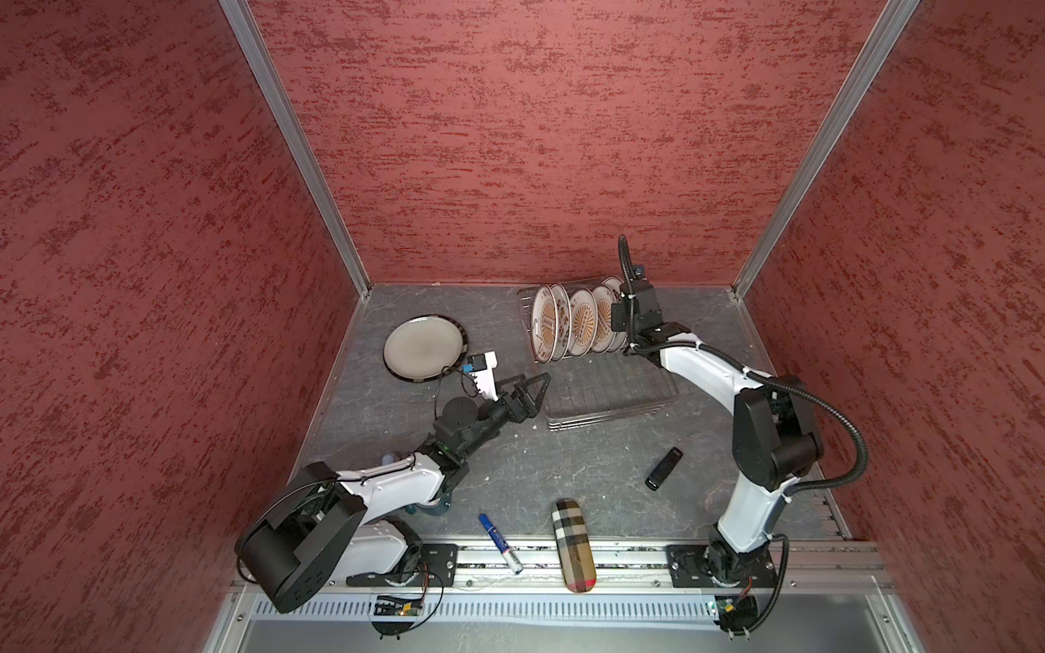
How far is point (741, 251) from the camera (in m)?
1.190
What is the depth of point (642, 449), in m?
0.912
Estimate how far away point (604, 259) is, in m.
1.201
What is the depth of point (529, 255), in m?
1.188
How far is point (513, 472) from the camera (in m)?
0.872
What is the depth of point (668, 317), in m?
1.187
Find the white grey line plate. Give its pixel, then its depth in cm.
(422, 347), 106.3 cm
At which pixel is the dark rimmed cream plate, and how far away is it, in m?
(422, 348), 1.062 m
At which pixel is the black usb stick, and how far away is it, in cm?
(654, 480), 83.7 cm
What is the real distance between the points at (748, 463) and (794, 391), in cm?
11.4
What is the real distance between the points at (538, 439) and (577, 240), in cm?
57.2
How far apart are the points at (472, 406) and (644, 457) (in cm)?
46.5
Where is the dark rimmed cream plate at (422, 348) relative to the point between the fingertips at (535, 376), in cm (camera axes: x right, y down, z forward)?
-30.6, -4.0, 26.5
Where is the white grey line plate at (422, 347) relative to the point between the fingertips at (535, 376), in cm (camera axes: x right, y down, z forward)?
-30.7, -4.1, 26.6
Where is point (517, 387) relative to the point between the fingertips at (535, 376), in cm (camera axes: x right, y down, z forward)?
-3.3, 0.6, -9.7
